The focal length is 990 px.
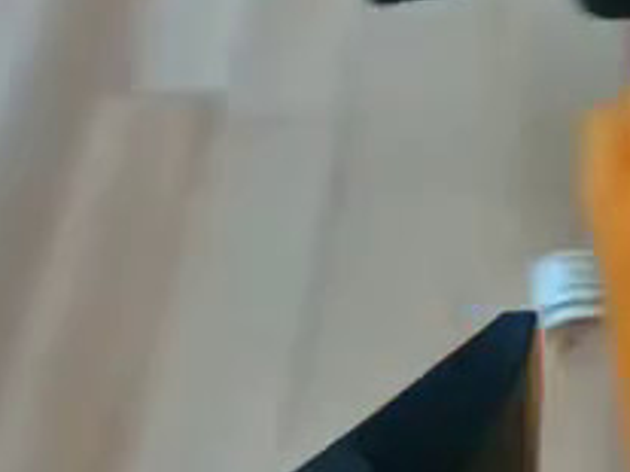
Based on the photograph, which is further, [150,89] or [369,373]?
[150,89]

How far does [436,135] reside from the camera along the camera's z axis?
312 millimetres

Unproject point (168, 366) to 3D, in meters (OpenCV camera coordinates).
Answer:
(-0.039, 0.037, 0.305)

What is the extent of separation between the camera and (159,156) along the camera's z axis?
345mm

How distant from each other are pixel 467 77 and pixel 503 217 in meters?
0.055

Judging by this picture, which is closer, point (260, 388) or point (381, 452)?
point (381, 452)

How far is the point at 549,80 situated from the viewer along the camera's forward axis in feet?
1.010

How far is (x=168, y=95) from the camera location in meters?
0.358

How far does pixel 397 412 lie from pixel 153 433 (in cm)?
22.5

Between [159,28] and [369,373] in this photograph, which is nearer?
[369,373]

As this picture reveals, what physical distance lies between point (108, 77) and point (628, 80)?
0.183 metres

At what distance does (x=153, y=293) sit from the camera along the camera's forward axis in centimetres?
31.9

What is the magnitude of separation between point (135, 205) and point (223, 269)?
0.140ft

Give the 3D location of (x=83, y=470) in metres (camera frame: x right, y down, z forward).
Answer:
(-0.060, 0.064, 0.297)

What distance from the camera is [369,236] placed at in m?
0.303

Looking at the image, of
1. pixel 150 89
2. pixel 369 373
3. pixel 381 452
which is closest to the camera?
pixel 381 452

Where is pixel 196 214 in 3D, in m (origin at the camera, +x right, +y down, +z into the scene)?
(-0.035, -0.007, 0.329)

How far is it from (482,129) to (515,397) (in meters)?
0.231

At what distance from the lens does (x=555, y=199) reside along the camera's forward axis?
288 millimetres

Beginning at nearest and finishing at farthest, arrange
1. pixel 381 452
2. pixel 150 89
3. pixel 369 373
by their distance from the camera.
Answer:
pixel 381 452 < pixel 369 373 < pixel 150 89

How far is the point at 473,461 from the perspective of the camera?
0.234ft

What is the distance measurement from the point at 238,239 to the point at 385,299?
0.175 feet

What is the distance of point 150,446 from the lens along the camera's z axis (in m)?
0.294
